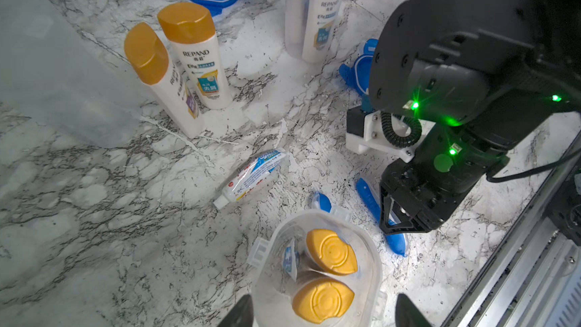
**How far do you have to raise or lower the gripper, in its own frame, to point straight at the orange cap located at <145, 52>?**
Up 9.0 cm

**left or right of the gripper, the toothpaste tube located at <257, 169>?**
Left

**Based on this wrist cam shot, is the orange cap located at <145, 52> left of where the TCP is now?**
Yep

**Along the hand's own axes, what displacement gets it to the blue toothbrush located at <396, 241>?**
Right 9.4 cm, then down 10.2 cm, then forward 15.0 cm

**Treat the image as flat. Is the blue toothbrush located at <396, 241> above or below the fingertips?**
Above

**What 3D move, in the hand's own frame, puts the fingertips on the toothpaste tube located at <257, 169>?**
Left 7.3 cm, then down 2.6 cm, then forward 18.0 cm

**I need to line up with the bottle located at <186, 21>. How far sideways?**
Left 11.0 cm

